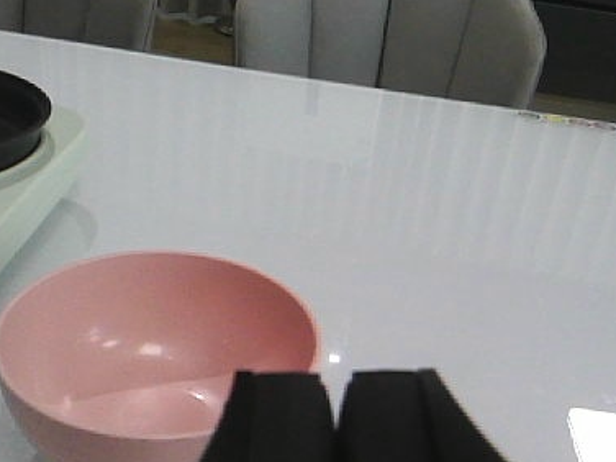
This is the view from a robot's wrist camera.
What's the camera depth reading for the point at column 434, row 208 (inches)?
25.0 inches
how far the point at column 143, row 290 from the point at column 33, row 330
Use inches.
2.3 inches
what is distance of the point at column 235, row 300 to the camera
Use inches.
16.1 inches
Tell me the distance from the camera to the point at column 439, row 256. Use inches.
22.3 inches
